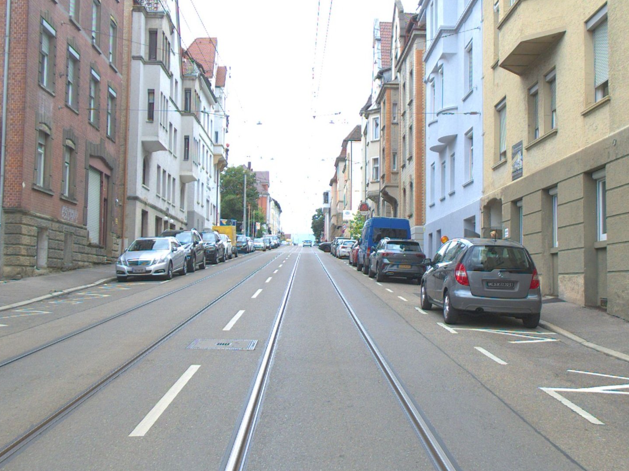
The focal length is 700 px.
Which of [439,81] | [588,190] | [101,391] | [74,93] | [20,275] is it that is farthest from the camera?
[439,81]

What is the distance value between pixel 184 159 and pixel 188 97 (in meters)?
4.42

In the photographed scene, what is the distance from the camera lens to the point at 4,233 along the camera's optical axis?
71.5ft

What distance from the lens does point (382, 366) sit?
846cm

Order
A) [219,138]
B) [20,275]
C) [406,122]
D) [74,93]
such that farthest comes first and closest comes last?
1. [219,138]
2. [406,122]
3. [74,93]
4. [20,275]

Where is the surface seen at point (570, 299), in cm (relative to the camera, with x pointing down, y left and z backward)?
(141, -593, -1627)

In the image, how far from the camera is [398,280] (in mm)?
26535

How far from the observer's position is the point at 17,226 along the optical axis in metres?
21.8

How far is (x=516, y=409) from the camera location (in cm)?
647

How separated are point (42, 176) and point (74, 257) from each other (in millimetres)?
3750

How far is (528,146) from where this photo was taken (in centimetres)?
1952

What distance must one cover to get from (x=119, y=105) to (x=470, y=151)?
53.7ft

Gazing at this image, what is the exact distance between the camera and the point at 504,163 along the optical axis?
2188 cm

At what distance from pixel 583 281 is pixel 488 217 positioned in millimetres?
8582

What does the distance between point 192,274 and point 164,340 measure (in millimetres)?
17565

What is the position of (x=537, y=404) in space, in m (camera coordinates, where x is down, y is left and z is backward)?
(1.55, -2.14, -6.75)

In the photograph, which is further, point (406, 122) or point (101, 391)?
point (406, 122)

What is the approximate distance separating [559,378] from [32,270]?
18.9 metres

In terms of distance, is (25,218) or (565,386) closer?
(565,386)

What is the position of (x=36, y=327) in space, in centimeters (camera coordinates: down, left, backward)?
(144, 455, -1160)

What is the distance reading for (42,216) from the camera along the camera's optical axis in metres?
23.3

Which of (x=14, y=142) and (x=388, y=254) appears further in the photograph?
(x=388, y=254)

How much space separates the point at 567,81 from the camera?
1669cm
